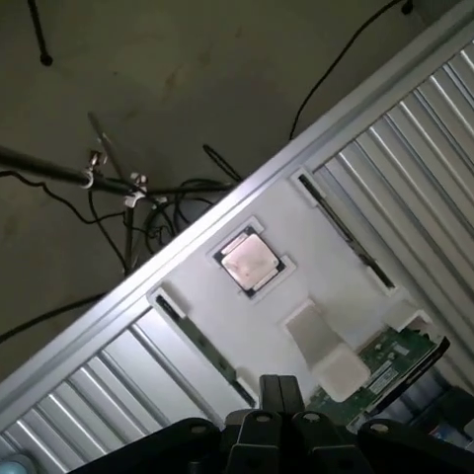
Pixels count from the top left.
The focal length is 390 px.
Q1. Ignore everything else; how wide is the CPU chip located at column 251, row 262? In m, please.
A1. roughly 0.052 m

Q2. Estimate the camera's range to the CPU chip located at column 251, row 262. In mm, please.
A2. roughly 358 mm

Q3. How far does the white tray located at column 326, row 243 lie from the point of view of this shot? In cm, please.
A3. roughly 37.6 cm

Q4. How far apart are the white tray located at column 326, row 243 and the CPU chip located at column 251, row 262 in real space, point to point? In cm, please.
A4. roughly 7.7 cm

